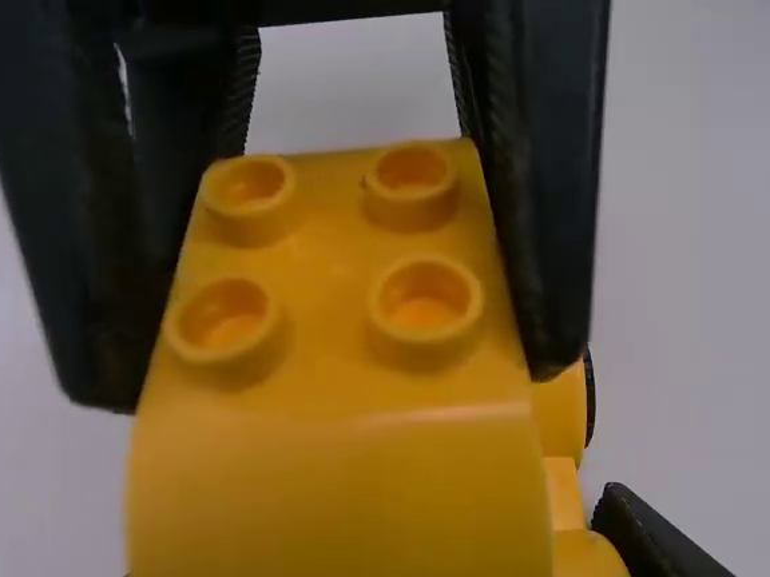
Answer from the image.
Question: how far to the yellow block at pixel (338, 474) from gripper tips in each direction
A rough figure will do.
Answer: Left 1cm, up 4cm, back 4cm

